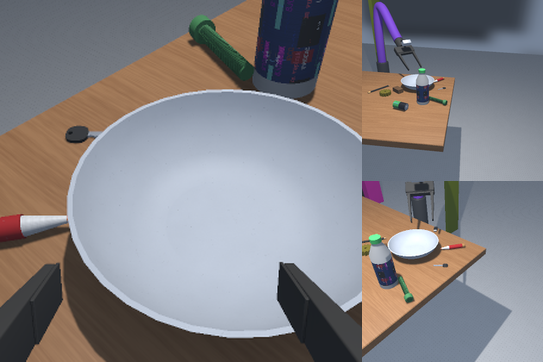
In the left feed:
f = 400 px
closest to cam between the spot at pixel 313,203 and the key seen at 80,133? The spot at pixel 313,203
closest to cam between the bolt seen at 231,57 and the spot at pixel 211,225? The spot at pixel 211,225
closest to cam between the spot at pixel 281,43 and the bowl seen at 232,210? The bowl seen at 232,210
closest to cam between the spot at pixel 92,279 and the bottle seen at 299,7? The spot at pixel 92,279
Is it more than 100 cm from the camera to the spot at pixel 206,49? No
